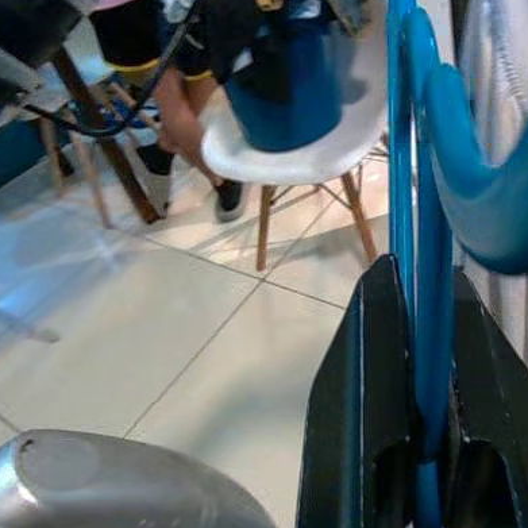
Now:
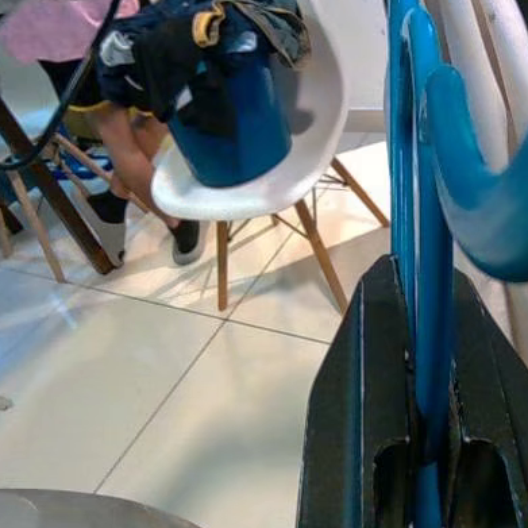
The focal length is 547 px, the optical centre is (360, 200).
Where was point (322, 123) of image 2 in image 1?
[375, 95]
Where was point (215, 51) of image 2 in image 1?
[278, 16]
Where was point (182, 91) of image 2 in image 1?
[242, 53]
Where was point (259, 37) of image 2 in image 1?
[322, 4]
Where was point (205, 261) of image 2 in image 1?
[247, 220]
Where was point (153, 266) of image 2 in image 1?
[196, 221]
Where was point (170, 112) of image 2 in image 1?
[228, 74]
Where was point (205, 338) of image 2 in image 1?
[242, 296]
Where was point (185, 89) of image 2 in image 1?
[245, 52]
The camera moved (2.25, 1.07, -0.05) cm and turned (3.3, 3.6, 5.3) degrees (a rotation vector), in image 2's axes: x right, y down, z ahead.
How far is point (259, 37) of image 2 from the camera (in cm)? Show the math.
Same point in image 1: (322, 4)
Lens distortion: small
Corrected for the turn = (322, 4) rotated by (-3.3, -3.6, -5.3) degrees = (272, 43)
Disparity in x = 272 - 259 = 13 px
Pixels from centre = 272 - 360 = -88 px
Depth = (focal length * move right - pixels from centre * move ahead) / disparity = (547 * 2.25 - (-88) * (-0.05)) / 13 = (1230.75 - 4.4) / 13 = 1226.35 / 13 = 94.3 cm
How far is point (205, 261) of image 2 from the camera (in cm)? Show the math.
Same point in image 1: (247, 220)
Lens distortion: small
Corrected for the turn = (247, 220) rotated by (-3.3, -3.6, -5.3) degrees = (214, 264)
Disparity in x = 214 - 205 = 9 px, too small to triangulate
Estimated depth: about 149.8 cm
